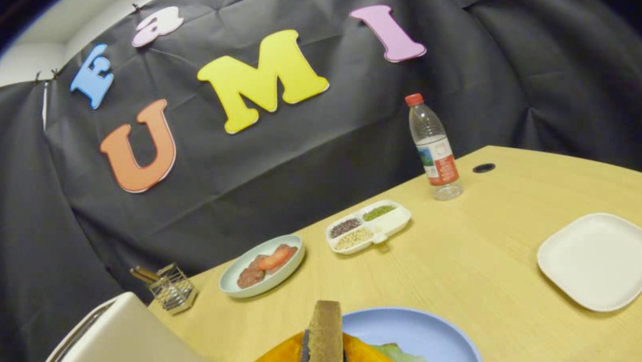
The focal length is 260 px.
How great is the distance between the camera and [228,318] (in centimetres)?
36.2

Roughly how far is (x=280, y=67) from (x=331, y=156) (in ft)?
1.25

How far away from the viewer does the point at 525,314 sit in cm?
14.5

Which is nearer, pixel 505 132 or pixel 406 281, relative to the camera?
pixel 406 281

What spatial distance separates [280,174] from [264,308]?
50.2 centimetres

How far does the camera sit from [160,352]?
0.16 m

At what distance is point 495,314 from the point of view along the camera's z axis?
0.17 meters

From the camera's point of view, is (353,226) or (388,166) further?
(388,166)

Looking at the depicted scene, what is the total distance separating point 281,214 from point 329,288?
1.557 ft

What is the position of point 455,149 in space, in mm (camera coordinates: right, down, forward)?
(463, -144, 817)

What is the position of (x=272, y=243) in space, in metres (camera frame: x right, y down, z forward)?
(-0.118, 0.170, 0.603)

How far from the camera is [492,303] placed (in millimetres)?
184

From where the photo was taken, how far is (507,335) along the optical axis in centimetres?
13.6

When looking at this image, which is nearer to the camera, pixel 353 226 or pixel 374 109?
pixel 353 226

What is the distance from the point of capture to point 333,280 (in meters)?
0.37

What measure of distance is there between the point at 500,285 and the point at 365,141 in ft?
2.14

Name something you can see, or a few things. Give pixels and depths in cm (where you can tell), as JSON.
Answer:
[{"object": "plate", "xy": [447, 351], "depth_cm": 13.7}, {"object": "table", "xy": [503, 279], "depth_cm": 20.8}, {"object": "empty tray", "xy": [600, 261]}]

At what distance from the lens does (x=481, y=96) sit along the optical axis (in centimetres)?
78.0
